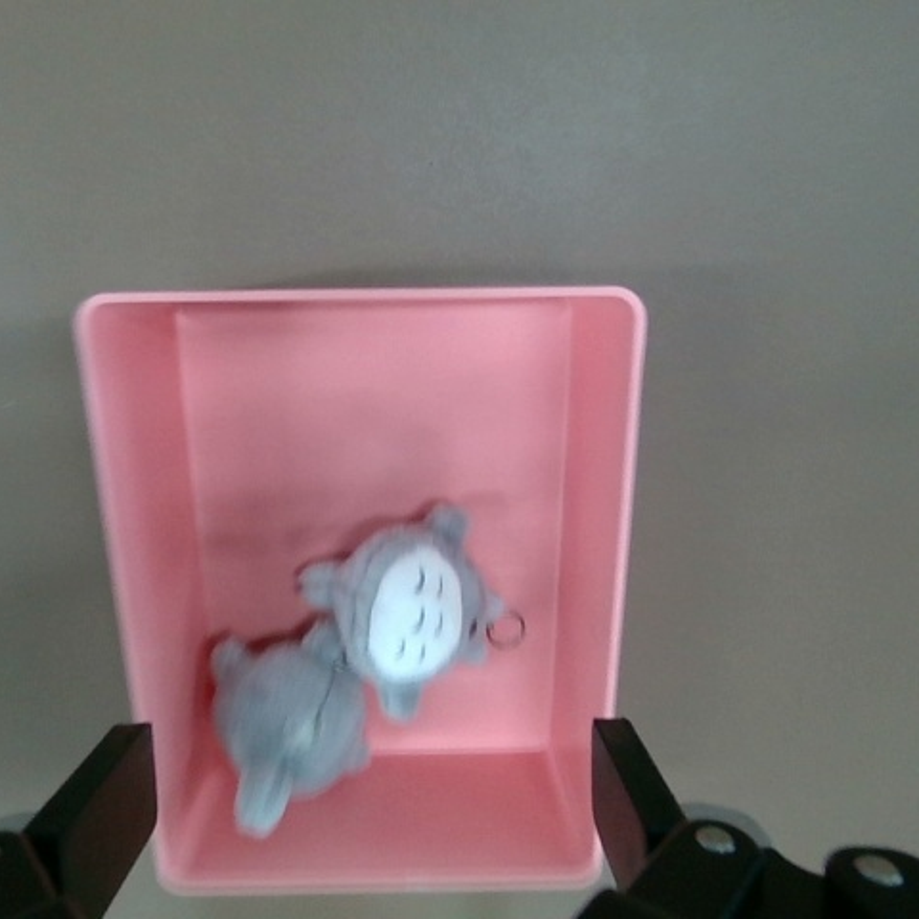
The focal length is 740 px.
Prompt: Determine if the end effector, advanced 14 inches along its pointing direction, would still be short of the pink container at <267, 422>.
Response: No

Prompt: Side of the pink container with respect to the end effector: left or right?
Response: Left

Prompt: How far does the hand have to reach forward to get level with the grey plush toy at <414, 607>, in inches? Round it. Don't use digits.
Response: Nine inches

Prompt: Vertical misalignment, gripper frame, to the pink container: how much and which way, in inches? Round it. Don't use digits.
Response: Two inches up

